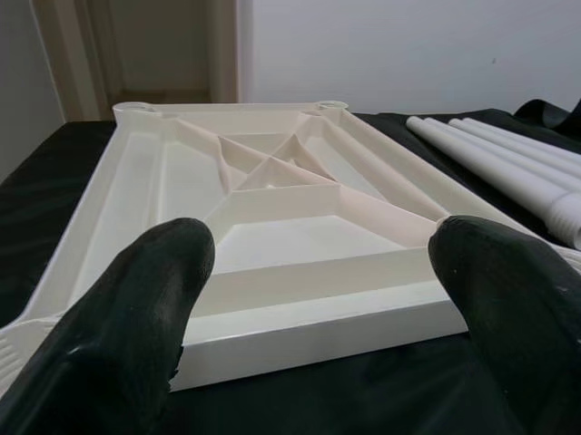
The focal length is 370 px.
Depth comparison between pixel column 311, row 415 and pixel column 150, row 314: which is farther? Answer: pixel column 311, row 415
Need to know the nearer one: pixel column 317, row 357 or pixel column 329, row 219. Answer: pixel column 317, row 357
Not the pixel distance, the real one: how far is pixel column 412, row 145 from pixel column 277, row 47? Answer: 0.29 m
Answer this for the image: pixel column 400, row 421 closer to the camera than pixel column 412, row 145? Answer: yes
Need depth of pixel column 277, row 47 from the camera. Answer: 0.62 m
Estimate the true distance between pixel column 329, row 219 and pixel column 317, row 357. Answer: 0.12 m
